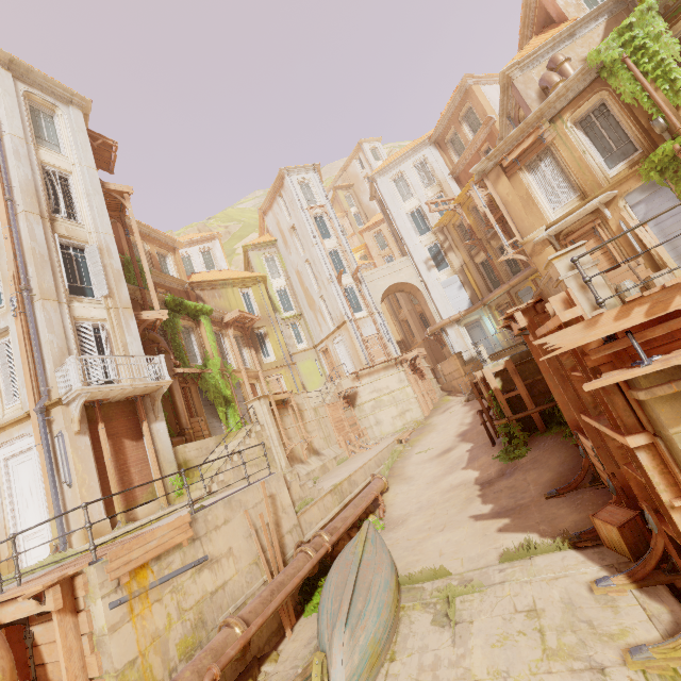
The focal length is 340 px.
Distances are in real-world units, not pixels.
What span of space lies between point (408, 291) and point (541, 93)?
18.5 meters

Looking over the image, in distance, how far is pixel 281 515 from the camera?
9.61m

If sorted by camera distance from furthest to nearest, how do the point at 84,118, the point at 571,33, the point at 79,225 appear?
the point at 84,118 > the point at 571,33 > the point at 79,225

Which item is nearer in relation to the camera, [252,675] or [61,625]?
[61,625]

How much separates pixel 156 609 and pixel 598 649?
709cm

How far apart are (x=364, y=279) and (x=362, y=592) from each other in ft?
84.8

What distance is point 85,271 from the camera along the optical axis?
47.9ft

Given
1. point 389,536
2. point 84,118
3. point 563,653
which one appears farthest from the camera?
point 84,118

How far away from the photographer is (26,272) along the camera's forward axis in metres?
12.5

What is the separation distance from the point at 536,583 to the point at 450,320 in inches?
938

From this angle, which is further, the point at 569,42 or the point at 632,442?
the point at 569,42

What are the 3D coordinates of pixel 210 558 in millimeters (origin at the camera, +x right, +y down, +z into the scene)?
(-2778, 4638, 7258)

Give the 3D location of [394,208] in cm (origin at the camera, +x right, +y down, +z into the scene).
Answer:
(507, -1251, 3216)

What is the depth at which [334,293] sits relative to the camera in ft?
96.4

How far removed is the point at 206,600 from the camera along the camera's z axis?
6816 millimetres

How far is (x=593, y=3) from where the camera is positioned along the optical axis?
1647cm

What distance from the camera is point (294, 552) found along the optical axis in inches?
368

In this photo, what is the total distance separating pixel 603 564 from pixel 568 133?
15.8 meters

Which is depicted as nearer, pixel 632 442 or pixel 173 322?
pixel 632 442

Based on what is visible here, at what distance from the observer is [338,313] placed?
29.3 meters

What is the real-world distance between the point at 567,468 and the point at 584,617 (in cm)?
473

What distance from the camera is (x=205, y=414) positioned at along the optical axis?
20016mm

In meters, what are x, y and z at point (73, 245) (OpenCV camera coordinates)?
(-11.44, -4.09, 14.61)
